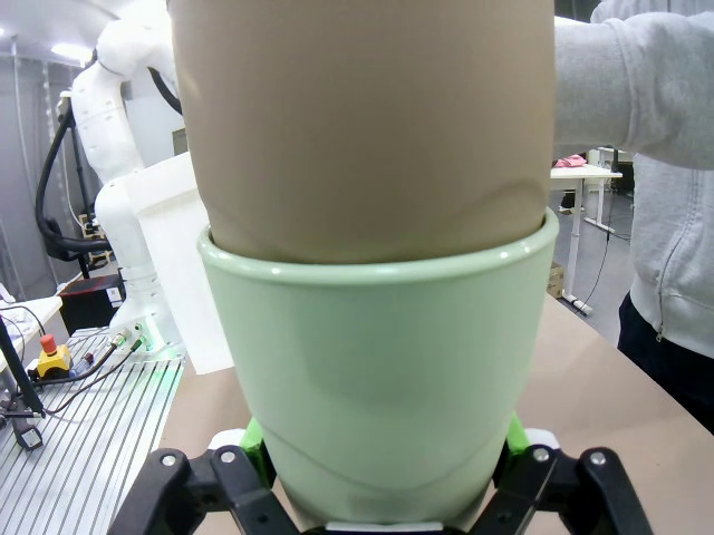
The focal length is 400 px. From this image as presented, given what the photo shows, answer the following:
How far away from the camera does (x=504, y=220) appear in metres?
0.06

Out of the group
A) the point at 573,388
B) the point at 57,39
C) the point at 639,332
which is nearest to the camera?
the point at 573,388

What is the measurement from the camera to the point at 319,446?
7.9 cm

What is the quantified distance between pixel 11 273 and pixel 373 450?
13.547 feet

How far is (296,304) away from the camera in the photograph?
0.06 metres

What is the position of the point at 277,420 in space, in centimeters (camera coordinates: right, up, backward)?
(-1.7, -3.0, -8.1)

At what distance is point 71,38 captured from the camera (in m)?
3.05

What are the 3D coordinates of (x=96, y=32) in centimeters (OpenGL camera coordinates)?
(-292.4, 276.1, -319.5)

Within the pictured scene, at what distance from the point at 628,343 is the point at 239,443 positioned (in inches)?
28.55

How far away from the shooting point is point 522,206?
6.4 cm

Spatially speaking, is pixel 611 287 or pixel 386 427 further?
pixel 611 287

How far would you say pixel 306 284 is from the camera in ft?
0.20

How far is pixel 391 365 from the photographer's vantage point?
0.07 metres

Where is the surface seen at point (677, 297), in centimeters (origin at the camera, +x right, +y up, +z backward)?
(46.7, -2.6, -45.5)

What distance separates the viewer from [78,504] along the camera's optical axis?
0.45 metres

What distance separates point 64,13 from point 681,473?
191.39 inches

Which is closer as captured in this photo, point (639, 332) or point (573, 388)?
point (573, 388)

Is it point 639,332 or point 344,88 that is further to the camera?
point 639,332

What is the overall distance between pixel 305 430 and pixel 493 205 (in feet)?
0.18

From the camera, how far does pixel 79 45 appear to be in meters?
3.27

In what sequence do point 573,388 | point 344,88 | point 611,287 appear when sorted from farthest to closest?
1. point 611,287
2. point 573,388
3. point 344,88

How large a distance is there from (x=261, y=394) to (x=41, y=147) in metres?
4.86

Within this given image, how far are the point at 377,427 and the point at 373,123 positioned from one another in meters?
0.05
